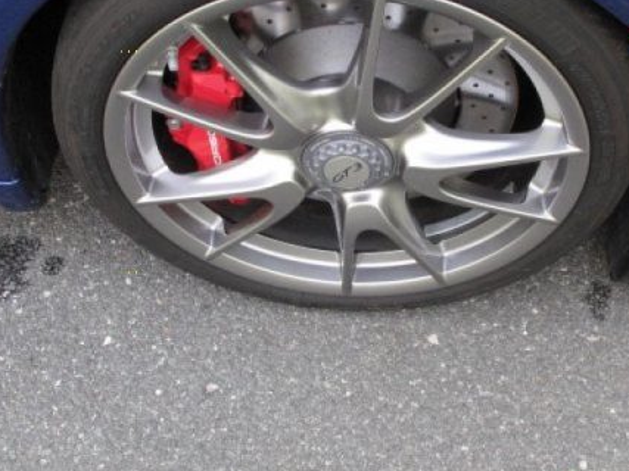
Tell me the distance between the silver alloy wheel near x=355, y=137 and the spot at x=536, y=396.
Measured point to point, the silver alloy wheel near x=355, y=137 and the spot at x=536, y=396 are 0.42 m apart.
what is distance between the red brake caliper near x=205, y=97 and the wheel center cap near x=346, y=161
The estimated distance from the wheel center cap near x=346, y=161 to the red brake caliper near x=205, y=97 is 0.18 m.
Checking: how far is the red brake caliper from my camera right now?
The red brake caliper lies at roughly 1.73 m from the camera.
The spot at x=392, y=183 to the spot at x=62, y=203, how far?
Straight-line distance, the spot at x=392, y=183 to the spot at x=62, y=203: 0.50 m.
Tell me the distance from the viewpoint to the wheel center cap.
The estimated depth of the wheel center cap from the camera is 1.70 m.
How far does the camera sit from the silver alloy wheel?
From the lens, the silver alloy wheel is about 1.67 m away.
Which of the spot at x=588, y=133 or the spot at x=62, y=203 is the shorter distance from the camera?
Of the two, the spot at x=588, y=133 and the spot at x=62, y=203, the one nearest the camera is the spot at x=588, y=133.
what depth is the spot at x=536, y=396 at
The estimated depth of the spot at x=536, y=396 from the camera is 1.85 m.
